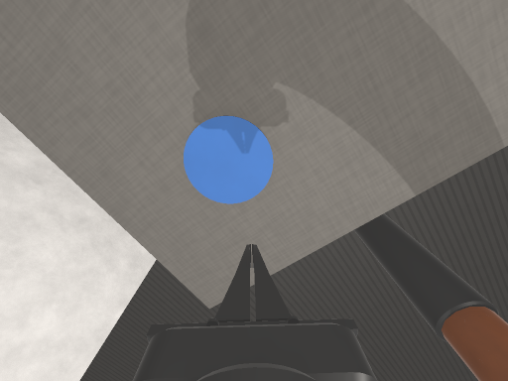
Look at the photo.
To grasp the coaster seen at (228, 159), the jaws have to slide left.
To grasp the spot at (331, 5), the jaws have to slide right.
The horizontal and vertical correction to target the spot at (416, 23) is 15.7cm to the right and 17.3cm up.
